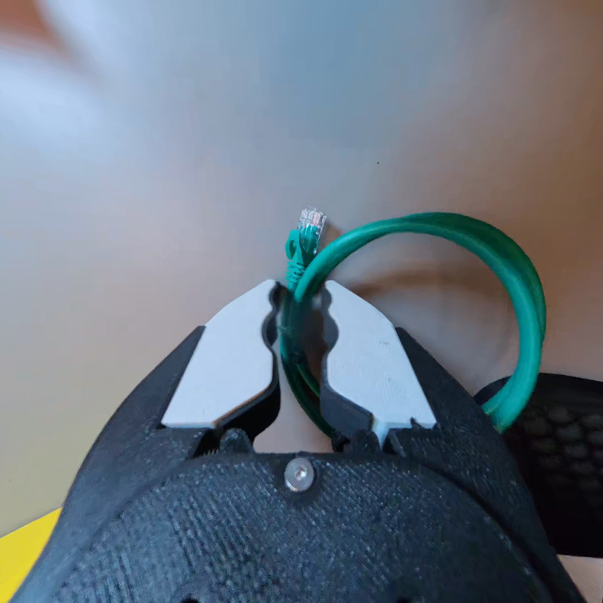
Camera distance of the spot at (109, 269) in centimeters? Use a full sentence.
The estimated depth of the spot at (109, 269) from the camera is 14.2cm.
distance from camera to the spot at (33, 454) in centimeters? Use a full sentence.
The spot at (33, 454) sits 16.7cm from the camera.
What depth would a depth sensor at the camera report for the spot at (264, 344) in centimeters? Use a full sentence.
The spot at (264, 344) lies at roughly 8.6cm from the camera.
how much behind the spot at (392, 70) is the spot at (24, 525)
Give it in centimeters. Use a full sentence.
The depth gap between the spot at (392, 70) and the farther spot at (24, 525) is 5.5cm.
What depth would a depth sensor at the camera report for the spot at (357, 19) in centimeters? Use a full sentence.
Looking through the camera, the spot at (357, 19) is about 11.9cm away.
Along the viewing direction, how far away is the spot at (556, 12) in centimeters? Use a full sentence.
The camera depth at the spot at (556, 12) is 12.1cm.
